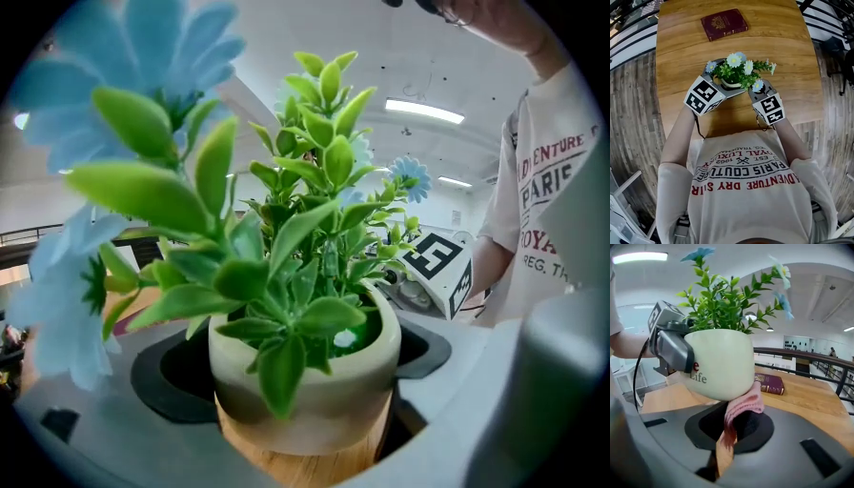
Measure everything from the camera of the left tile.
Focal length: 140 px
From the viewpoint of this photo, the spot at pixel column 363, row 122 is 2.37 m away.
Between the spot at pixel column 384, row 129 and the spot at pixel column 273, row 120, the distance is 2.75 m.
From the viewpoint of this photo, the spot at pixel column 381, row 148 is 3.19 m away.
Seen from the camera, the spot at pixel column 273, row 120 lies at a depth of 1.20 m.
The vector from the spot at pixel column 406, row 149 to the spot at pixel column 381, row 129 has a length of 1.12 m.
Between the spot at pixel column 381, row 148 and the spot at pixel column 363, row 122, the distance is 1.19 m.
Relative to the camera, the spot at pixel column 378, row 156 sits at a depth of 3.61 m.
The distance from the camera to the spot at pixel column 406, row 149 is 2.91 m.
